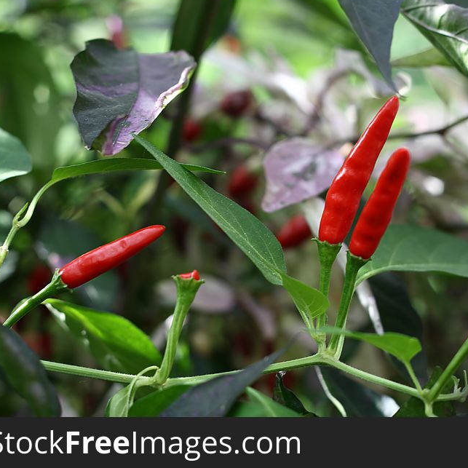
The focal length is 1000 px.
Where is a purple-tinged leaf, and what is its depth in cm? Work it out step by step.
Pixel: (123, 92)
Endpoints: (78, 122), (185, 52)
Size in pixels = √((185 - 78)² + (122 - 52)²) = 128 px
Physical size ≈ 2.9 cm
Depth = focal length · physical size / size in pixels = 1000 · 2.9 / 128 = 22.7 cm
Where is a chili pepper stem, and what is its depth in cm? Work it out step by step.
Pixel: (176, 324)
Endpoints: (160, 384), (191, 278)
Size in pixels = √((191 - 160)² + (384 - 278)²) = 110 px
Physical size ≈ 2.3 cm
Depth = focal length · physical size / size in pixels = 1000 · 2.3 / 110 = 20.9 cm
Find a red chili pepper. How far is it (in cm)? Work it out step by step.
Pixel: (354, 176)
Endpoints: (324, 240), (394, 96)
Size in pixels = √((394 - 324)² + (240 - 96)²) = 160 px
Physical size ≈ 3.4 cm
Depth = focal length · physical size / size in pixels = 1000 · 3.4 / 160 = 21.2 cm
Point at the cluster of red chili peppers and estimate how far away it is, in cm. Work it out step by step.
Pixel: (348, 207)
Endpoints: (329, 349), (394, 96)
Size in pixels = √((394 - 329)² + (349 - 96)²) = 261 px
Physical size ≈ 5.6 cm
Depth = focal length · physical size / size in pixels = 1000 · 5.6 / 261 = 21.5 cm
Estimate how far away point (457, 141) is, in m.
0.34
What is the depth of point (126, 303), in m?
0.34
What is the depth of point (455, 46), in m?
0.23
